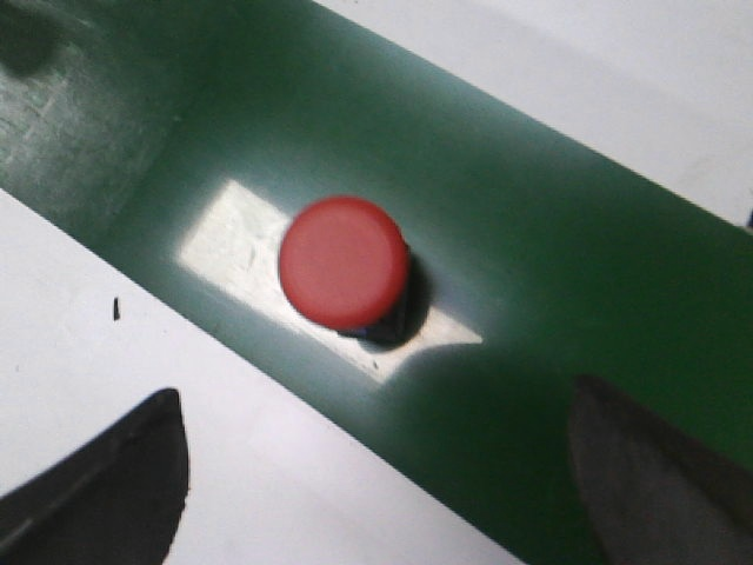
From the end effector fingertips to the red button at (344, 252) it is 5.8 centimeters.
